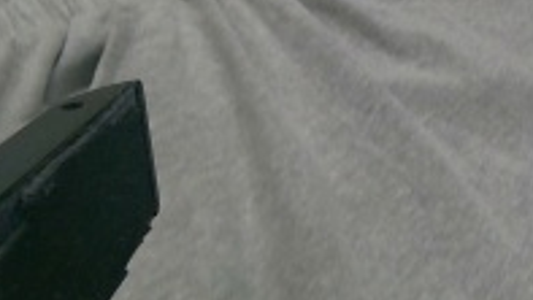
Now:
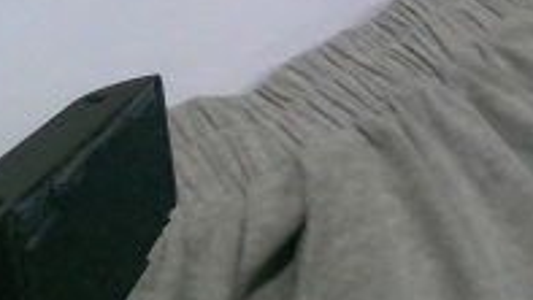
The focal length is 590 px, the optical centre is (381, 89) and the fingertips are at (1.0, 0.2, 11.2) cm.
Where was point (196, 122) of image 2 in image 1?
out of view
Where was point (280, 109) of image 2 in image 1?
out of view
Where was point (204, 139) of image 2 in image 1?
out of view
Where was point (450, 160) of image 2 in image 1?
[250, 10]
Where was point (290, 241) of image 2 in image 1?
[101, 48]
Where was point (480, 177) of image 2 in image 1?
[272, 20]
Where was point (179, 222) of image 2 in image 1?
[10, 37]
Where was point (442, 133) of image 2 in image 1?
out of view
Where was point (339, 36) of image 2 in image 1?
out of view
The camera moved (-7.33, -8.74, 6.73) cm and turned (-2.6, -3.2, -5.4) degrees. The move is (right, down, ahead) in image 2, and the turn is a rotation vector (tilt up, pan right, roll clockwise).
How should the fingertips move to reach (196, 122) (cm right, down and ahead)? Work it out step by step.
In image 1: out of view, so can't triangulate
Estimated depth: about 20.7 cm
Right of the camera = (x - centre x) * depth / focal length = (196 - 381) * 20.7 / 590 = -6.5 cm
Down from the camera = (y - centre y) * depth / focal length = (122 - 89) * 20.7 / 590 = 1.2 cm
From the fingertips = (right, down, depth) - fingertips = (-6.5, 1.2, 20.7) - (1.0, 0.2, 11.2) = (-7.5, 1.0, 9.5) cm
If I closed now, would that point be between the fingertips? no
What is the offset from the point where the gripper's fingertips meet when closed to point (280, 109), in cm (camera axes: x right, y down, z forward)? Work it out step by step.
In image 1: out of view, so can't triangulate
Estimated depth: about 23.3 cm
Right of the camera = (x - centre x) * depth / focal length = (280 - 381) * 23.3 / 590 = -4.0 cm
Down from the camera = (y - centre y) * depth / focal length = (109 - 89) * 23.3 / 590 = 0.8 cm
From the fingertips = (right, down, depth) - fingertips = (-4.0, 0.8, 23.3) - (1.0, 0.2, 11.2) = (-5.0, 0.6, 12.1) cm
If I closed now, would that point be between the fingertips? no
